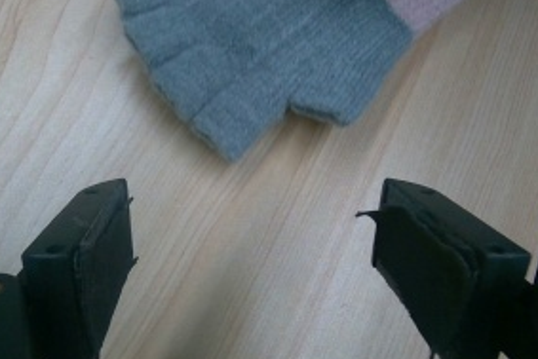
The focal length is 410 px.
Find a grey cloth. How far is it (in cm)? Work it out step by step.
Position in the image: (251, 52)
Endpoints: (149, 74), (386, 74)
Size in pixels = 386 − 149 = 237 px
Actual size ≈ 10.4 cm
Distance from the camera = focal length × actual size / size in pixels = 410 × 10.4 / 237 = 18.0 cm
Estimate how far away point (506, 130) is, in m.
0.203
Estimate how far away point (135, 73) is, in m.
0.185
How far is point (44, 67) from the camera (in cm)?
18.0
